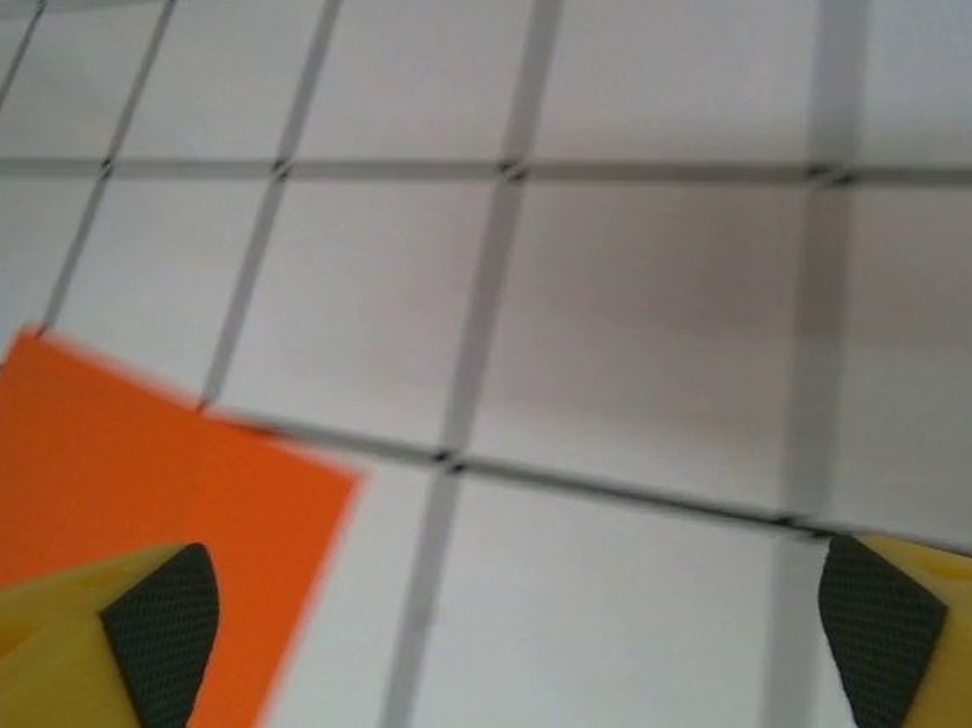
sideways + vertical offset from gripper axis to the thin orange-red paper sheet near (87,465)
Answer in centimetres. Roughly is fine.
left: 16, down: 9
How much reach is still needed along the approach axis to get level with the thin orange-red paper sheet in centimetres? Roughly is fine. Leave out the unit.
13
